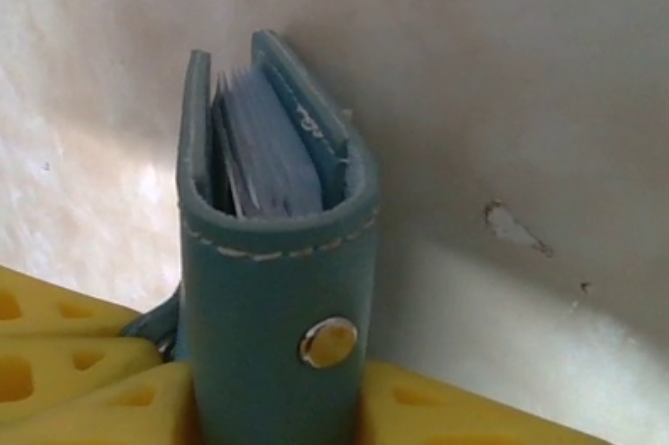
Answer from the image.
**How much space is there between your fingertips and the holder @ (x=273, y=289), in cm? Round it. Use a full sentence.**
The distance separating the holder @ (x=273, y=289) from the fingertips is 3 centimeters.

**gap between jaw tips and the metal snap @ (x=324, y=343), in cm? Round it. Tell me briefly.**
Distance from the fingertips to the metal snap @ (x=324, y=343): 2 centimeters.

